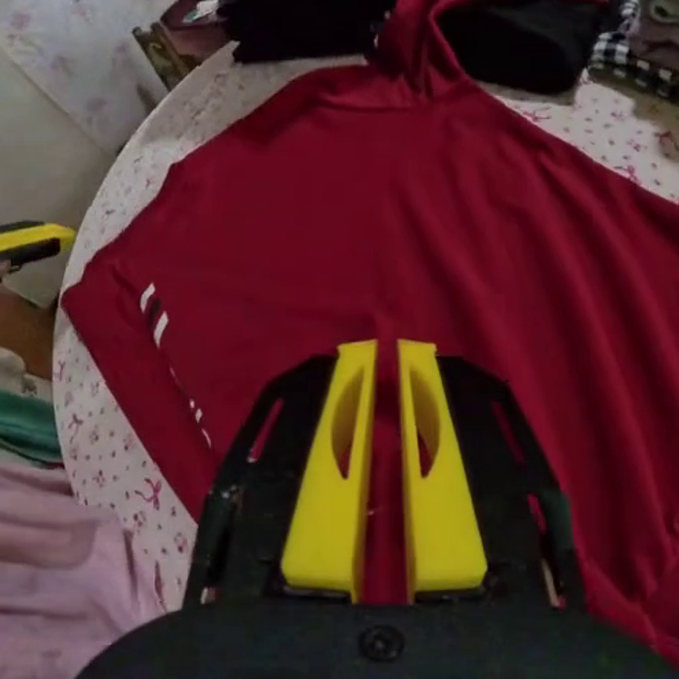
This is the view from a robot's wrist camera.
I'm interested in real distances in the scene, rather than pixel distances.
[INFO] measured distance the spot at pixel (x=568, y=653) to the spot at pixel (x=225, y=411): 32.1 centimetres.
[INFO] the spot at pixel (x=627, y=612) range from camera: 15.6 centimetres.
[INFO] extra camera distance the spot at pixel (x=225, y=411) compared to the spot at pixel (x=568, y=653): 29.2 centimetres.
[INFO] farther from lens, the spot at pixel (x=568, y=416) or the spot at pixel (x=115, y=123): The spot at pixel (x=115, y=123).
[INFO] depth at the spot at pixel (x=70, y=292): 49.8 centimetres.
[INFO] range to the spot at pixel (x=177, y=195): 49.5 centimetres.
